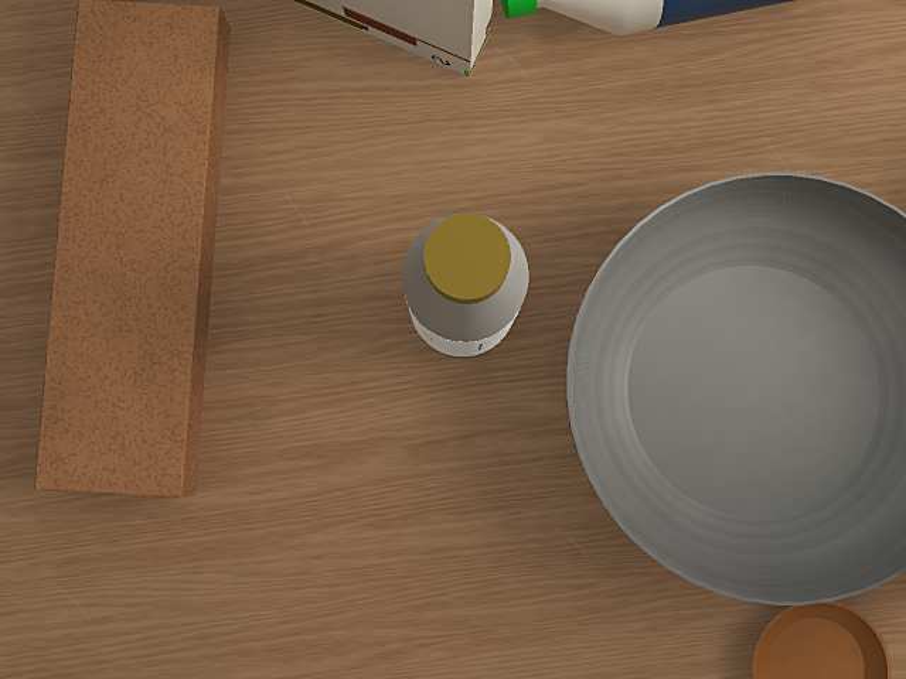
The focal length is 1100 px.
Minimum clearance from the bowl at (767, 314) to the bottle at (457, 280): 2.5 cm
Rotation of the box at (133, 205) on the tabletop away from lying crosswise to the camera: 87°
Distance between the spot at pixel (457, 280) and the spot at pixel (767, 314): 20.3 cm
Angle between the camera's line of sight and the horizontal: 84°
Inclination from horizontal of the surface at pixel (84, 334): 0°
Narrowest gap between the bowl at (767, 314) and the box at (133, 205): 16.5 cm
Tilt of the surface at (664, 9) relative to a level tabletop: 71°
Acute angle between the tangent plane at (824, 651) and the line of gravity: 90°
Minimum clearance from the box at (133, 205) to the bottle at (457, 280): 9.5 cm
